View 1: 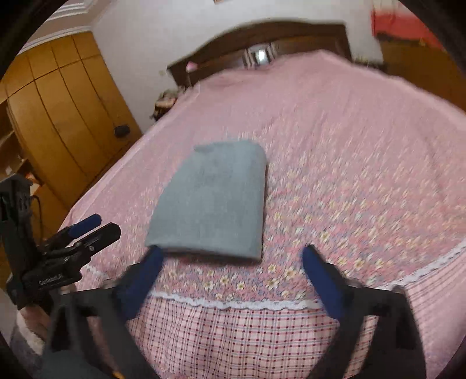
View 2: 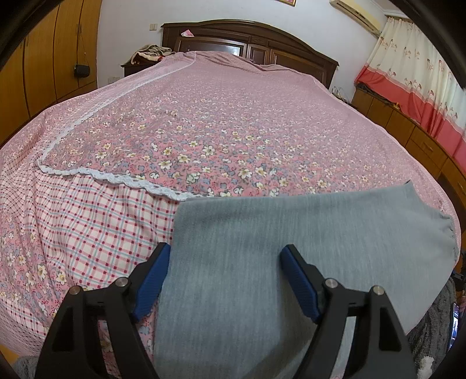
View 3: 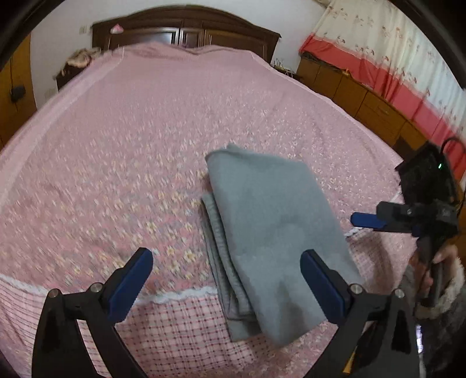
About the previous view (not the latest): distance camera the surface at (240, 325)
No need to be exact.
It's roughly 73 millimeters from the lens.
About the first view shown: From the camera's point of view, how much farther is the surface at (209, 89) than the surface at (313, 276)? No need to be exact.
It's 1400 millimeters farther away.
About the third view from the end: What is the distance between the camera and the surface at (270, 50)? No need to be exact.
Its depth is about 1560 millimeters.
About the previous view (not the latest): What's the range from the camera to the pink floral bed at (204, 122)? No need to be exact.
Roughly 219 millimeters from the viewpoint.
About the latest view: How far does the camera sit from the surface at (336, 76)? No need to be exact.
Close to 1688 millimeters.
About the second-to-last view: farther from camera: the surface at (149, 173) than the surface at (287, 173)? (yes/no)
No.
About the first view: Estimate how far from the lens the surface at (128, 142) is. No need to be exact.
That's 2493 millimeters.
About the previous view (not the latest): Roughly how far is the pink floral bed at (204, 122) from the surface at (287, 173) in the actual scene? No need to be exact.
Roughly 126 millimeters in a straight line.
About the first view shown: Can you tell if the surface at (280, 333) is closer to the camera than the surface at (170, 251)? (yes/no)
Yes.
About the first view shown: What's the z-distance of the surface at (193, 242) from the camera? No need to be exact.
It's about 183 millimeters away.
